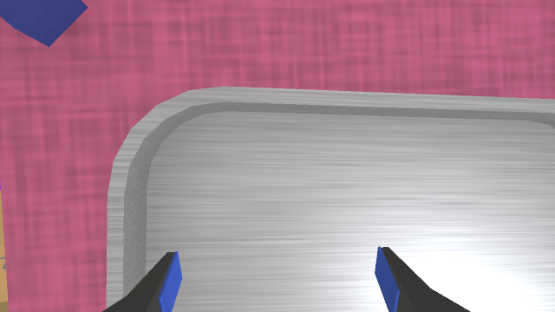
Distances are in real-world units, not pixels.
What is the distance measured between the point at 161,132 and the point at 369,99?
0.356 ft

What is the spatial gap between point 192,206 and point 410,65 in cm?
16.3

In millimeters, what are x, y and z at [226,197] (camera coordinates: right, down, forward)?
(-31, 25, 210)

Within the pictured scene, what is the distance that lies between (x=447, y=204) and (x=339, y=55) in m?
0.119

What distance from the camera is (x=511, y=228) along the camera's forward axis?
0.760 feet

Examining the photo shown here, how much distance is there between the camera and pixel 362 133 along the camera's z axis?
21.9 centimetres

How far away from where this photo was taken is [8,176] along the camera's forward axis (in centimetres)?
19.9

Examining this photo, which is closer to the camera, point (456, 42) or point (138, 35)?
point (138, 35)

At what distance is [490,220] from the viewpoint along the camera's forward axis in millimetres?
230

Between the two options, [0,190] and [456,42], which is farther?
[456,42]

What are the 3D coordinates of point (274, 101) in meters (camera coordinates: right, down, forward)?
(-0.001, -0.026, 0.171)

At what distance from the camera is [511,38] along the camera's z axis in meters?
0.232

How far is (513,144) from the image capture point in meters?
0.231

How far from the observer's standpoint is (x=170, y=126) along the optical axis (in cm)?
18.9

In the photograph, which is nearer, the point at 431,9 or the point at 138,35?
the point at 138,35

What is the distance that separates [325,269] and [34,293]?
0.562ft

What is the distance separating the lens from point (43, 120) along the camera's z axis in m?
0.200
